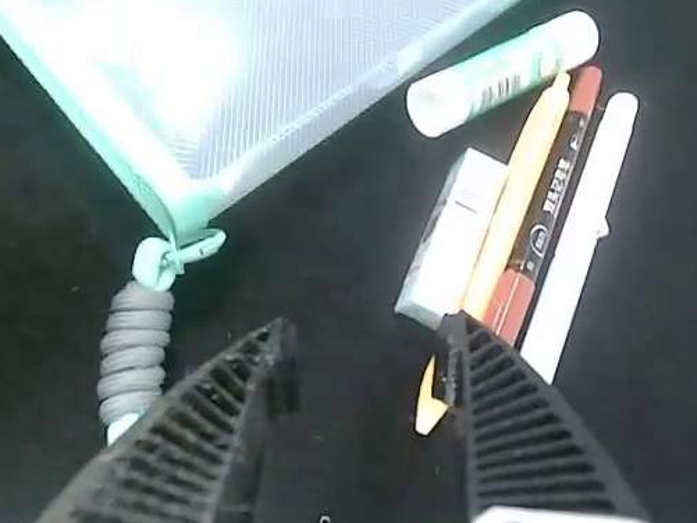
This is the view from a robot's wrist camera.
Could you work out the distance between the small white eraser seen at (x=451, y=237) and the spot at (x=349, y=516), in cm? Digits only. 8.6
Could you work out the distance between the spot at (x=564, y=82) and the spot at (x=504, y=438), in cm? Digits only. 16.6
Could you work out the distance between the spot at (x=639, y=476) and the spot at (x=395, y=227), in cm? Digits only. 11.1
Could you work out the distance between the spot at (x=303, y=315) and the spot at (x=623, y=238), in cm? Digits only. 11.9
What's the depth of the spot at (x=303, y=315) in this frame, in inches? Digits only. 7.5
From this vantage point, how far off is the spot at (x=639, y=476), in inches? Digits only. 7.8
